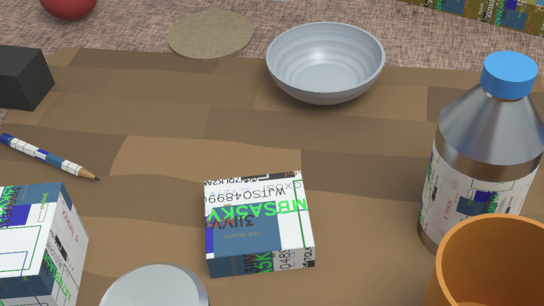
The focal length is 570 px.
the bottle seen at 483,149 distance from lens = 13.7 in
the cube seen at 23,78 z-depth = 21.9 in
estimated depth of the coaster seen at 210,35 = 25.6 in
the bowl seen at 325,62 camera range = 23.7 in
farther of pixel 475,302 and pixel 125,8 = pixel 125,8
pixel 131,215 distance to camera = 18.8 in
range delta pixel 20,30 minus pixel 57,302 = 12.0 in
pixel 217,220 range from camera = 17.1 in
